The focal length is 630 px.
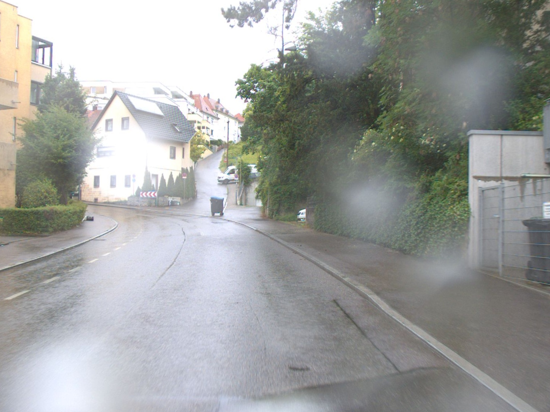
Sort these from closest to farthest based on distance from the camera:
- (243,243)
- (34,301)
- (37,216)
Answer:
(34,301) → (243,243) → (37,216)

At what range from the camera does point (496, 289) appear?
1052 cm

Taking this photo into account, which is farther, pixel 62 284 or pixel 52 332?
pixel 62 284

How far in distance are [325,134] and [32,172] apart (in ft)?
52.3

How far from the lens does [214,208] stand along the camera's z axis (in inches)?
1933

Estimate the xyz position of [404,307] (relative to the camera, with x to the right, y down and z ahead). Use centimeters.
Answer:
(186, 139, 911)

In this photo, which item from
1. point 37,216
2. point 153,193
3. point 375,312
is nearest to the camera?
point 375,312

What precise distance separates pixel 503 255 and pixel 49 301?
26.6 ft

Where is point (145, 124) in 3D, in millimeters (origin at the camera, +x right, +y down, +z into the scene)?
(-13891, -8349, 67400)

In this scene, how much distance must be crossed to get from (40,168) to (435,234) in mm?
22142

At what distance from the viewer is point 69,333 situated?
736 cm

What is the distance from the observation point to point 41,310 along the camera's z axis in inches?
347

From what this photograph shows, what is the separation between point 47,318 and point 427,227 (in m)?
9.78

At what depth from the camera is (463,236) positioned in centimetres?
1368

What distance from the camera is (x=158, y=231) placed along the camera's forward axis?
65.0 m

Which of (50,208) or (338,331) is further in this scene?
(50,208)

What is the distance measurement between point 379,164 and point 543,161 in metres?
7.63

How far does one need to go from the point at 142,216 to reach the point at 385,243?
48742mm

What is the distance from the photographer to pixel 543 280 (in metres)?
10.5

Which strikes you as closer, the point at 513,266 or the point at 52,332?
the point at 52,332

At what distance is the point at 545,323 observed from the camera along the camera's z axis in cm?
799

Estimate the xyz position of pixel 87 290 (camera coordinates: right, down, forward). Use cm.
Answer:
(-324, 140, 1088)

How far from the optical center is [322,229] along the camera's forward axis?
29387 millimetres
